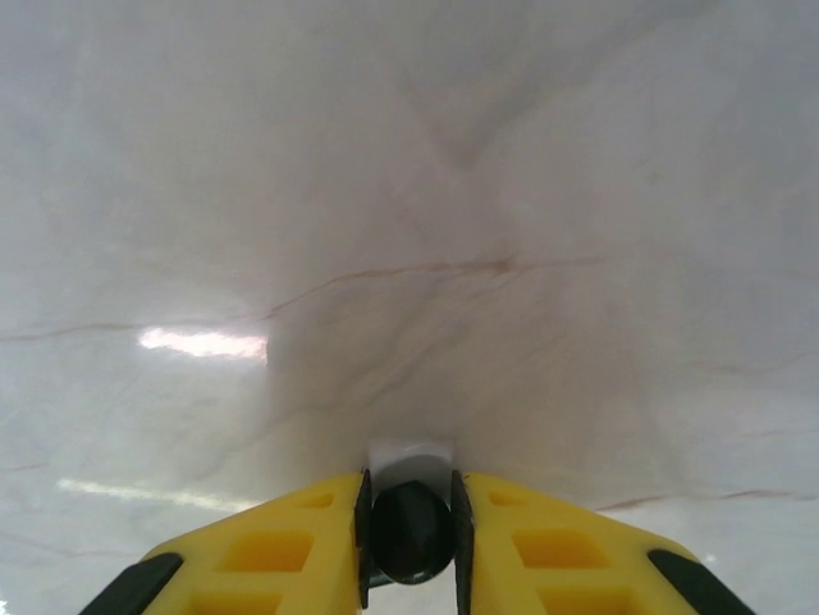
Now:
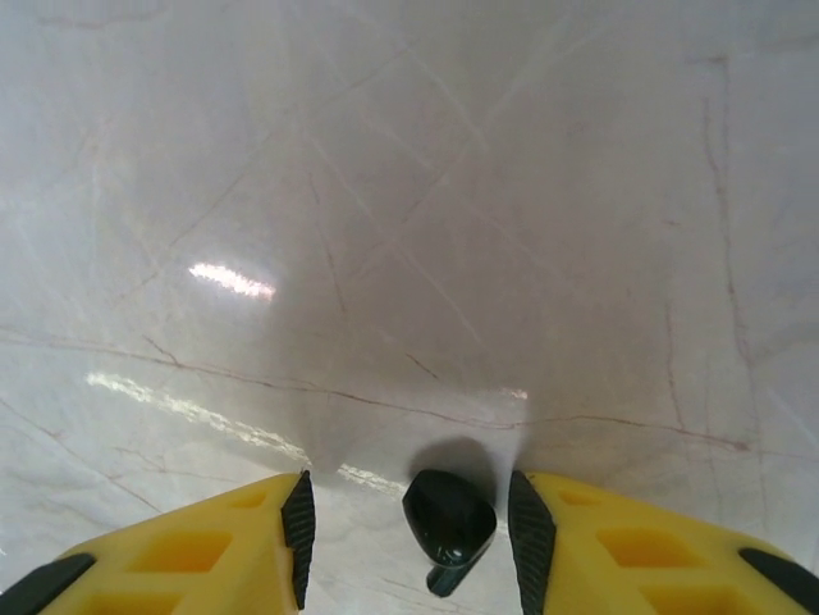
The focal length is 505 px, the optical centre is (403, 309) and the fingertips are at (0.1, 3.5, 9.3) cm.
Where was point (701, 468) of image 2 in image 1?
[475, 306]
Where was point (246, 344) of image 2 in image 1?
out of view
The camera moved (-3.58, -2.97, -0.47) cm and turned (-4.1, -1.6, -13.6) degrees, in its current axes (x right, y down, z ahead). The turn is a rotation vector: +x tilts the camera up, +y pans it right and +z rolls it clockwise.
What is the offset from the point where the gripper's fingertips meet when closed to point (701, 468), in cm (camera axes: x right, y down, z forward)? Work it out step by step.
Match in image 1: (475, 306)
Lens distortion: small
Corrected for the turn = (475, 306) rotated by (4.1, 1.6, 13.6) degrees = (492, 289)
Parallax in x = 492 - 701 = -209 px
Pixels from centre = 492 - 403 = 89 px
Depth = (focal length * move right - pixels from centre * move ahead) / parallax = (505 * (-3.58) - 89 * (-0.47)) / (-209) = (-1807.9 - (-41.83)) / (-209) = -1766.07 / (-209) = 8.5 cm
Right of the camera = (x - centre x) * depth / focal length = (701 - 403) * 8.5 / 505 = 5.0 cm
Down from the camera = (y - centre y) * depth / focal length = (468 - 309) * 8.5 / 505 = 2.7 cm
From the fingertips = (right, down, depth) - fingertips = (5.0, 2.7, 8.5) - (0.1, 3.5, 9.3) = (4.9, -0.8, -0.8) cm
Between the fingers? maybe
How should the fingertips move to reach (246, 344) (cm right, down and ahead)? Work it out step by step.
Match in image 1: out of view, so can't triangulate
Estimated depth: about 8.6 cm
Right of the camera = (x - centre x) * depth / focal length = (246 - 403) * 8.6 / 505 = -2.7 cm
Down from the camera = (y - centre y) * depth / focal length = (344 - 309) * 8.6 / 505 = 0.6 cm
From the fingertips = (right, down, depth) - fingertips = (-2.7, 0.6, 8.6) - (0.1, 3.5, 9.3) = (-2.8, -2.9, -0.7) cm
Between the fingers? no
